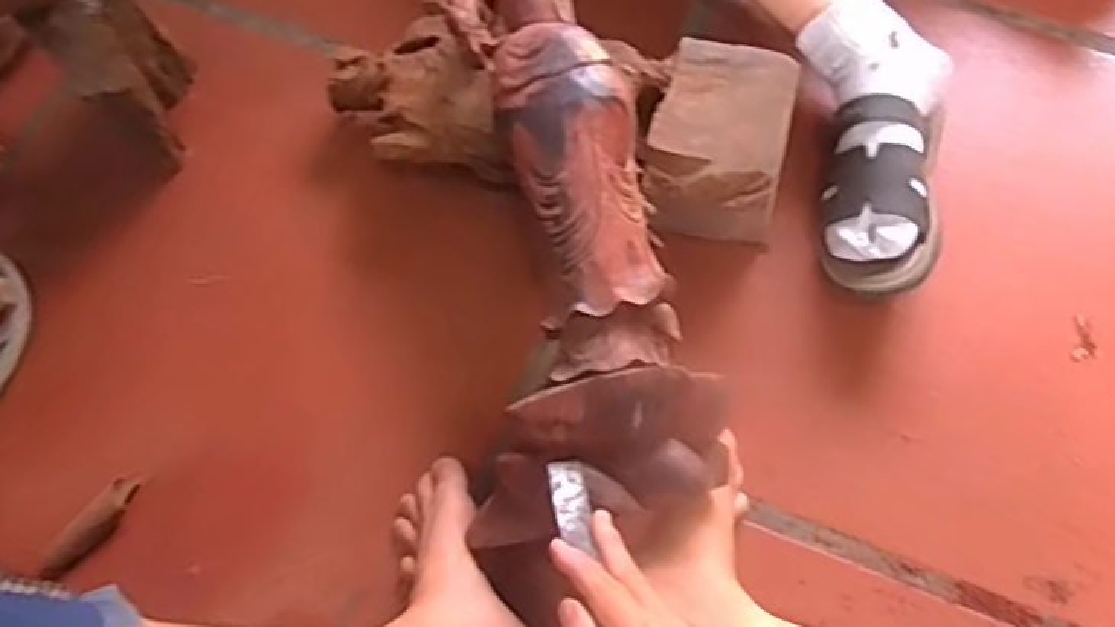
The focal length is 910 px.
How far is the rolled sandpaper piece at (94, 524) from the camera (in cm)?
70.5
